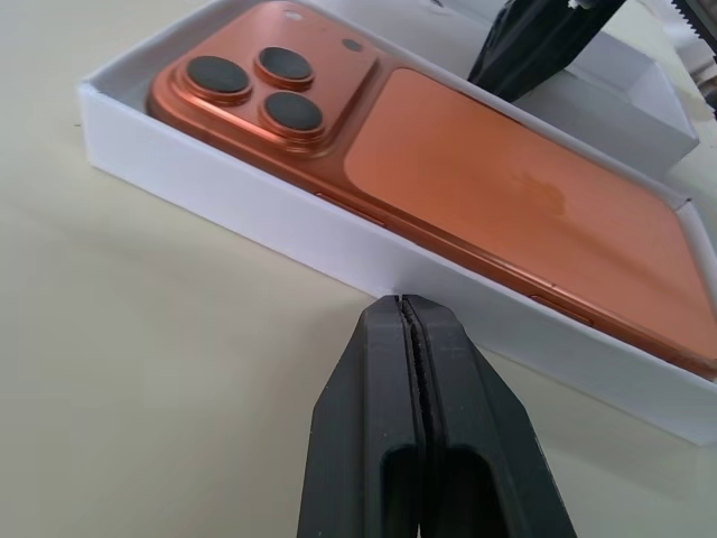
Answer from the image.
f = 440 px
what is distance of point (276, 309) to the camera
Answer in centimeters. Somewhere near 9.7 cm.
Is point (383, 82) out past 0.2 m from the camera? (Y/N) N
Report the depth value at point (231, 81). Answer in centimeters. Point (231, 81) sits about 9.5 cm away.
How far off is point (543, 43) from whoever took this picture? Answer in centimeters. 15.6 cm.
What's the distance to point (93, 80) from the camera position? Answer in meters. About 0.089 m from the camera.
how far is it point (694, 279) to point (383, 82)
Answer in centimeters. Close to 10.7 cm.
